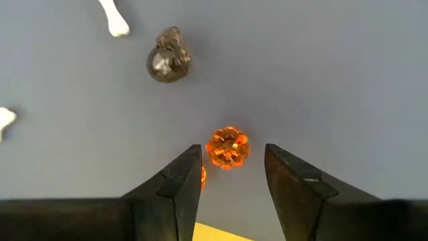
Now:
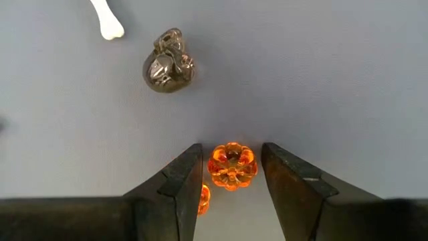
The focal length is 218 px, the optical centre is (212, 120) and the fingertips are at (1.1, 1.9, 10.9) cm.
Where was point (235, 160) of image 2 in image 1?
[231, 142]
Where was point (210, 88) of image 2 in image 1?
[203, 78]
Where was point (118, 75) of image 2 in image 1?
[125, 66]
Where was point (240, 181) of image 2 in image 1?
[234, 161]
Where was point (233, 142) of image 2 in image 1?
[229, 127]
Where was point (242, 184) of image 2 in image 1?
[236, 164]
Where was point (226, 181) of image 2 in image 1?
[222, 160]
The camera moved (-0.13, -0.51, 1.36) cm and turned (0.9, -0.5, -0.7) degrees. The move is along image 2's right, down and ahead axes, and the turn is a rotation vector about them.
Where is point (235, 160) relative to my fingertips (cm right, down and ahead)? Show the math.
Match in image 1: (231, 142)
Lens distortion: small
Corrected for the turn = (231, 142) rotated by (-0.9, 0.5, 0.7) degrees = (233, 146)
Parallax in y = 146 - 160 = -14 px
Pixels from centre = 146 - 120 = 26 px
Depth = (focal length · move down - pixels from centre · move ahead) / parallax = (218 · (-0.51) - 26 · 1.36) / (-14) = (-111.18 - 35.36) / (-14) = -146.54 / (-14) = 10.5 cm
Right of the camera = (x - centre x) · depth / focal length = (235 - 212) · 10.5 / 218 = 1.1 cm
Down from the camera = (y - centre y) · depth / focal length = (160 - 120) · 10.5 / 218 = 1.9 cm
From the fingertips = (right, down, depth) - fingertips = (1.1, 1.9, 10.5) - (1.1, 1.9, 10.9) = (0.0, 0.0, -0.4) cm
Between the fingers? yes
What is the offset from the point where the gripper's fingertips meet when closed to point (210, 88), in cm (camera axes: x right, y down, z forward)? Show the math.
Match in image 1: (203, 78)
Lens distortion: small
Corrected for the turn = (203, 78) rotated by (-0.9, 0.5, 0.7) degrees = (205, 81)
Parallax in y = 81 - 88 = -7 px, too small to triangulate
Depth ≈ 9.0 cm
Right of the camera = (x - centre x) · depth / focal length = (210 - 212) · 9.0 / 218 = -0.1 cm
Down from the camera = (y - centre y) · depth / focal length = (88 - 120) · 9.0 / 218 = -1.3 cm
From the fingertips = (right, down, depth) - fingertips = (-0.1, -1.3, 9.0) - (1.1, 1.9, 10.9) = (-1.2, -3.2, -1.9) cm
Between the fingers? no
